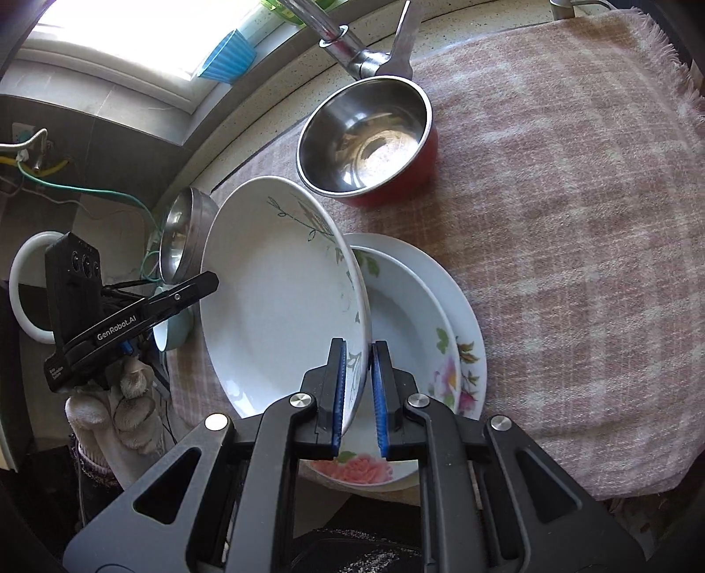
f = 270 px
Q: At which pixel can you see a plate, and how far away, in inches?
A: (272, 299), 7.5 inches
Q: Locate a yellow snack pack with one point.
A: yellow snack pack not found
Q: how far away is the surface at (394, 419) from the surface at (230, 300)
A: 7.4 inches
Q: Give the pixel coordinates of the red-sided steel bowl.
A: (367, 136)
